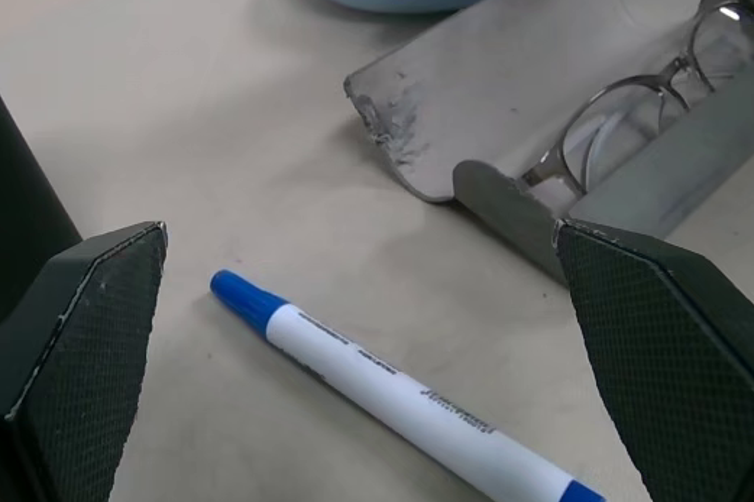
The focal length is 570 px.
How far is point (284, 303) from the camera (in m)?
0.16
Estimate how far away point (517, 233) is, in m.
0.17
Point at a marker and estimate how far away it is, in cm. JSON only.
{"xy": [540, 494], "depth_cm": 10.8}
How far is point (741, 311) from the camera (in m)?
0.07
